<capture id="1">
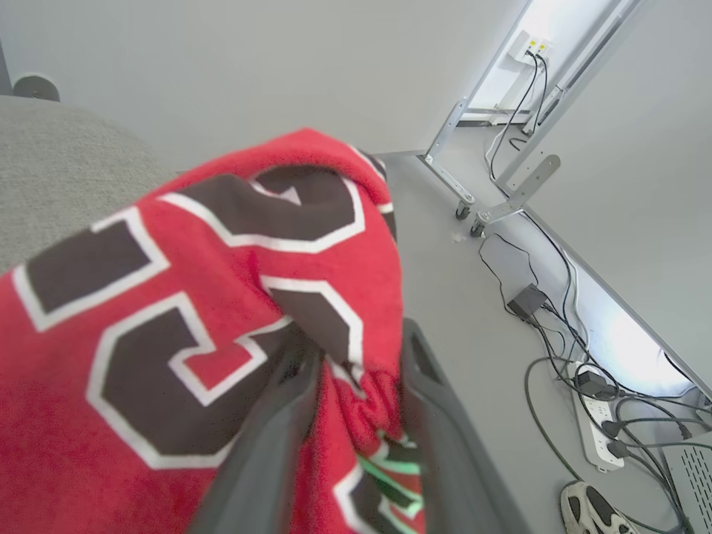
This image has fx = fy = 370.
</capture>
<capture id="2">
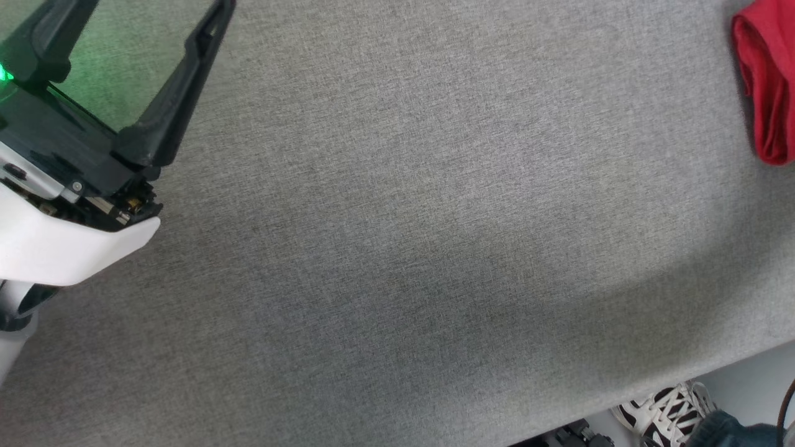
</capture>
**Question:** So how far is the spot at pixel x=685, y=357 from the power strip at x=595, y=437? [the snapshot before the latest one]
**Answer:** 33.8cm

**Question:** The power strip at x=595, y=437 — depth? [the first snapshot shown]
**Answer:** 55.7cm

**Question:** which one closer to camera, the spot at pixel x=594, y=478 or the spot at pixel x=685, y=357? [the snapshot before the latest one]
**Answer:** the spot at pixel x=594, y=478

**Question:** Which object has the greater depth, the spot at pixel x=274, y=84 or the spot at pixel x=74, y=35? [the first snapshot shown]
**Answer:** the spot at pixel x=274, y=84

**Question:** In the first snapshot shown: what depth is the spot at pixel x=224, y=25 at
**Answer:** 46.1cm

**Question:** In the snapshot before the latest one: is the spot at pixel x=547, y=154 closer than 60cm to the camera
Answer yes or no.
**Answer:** no

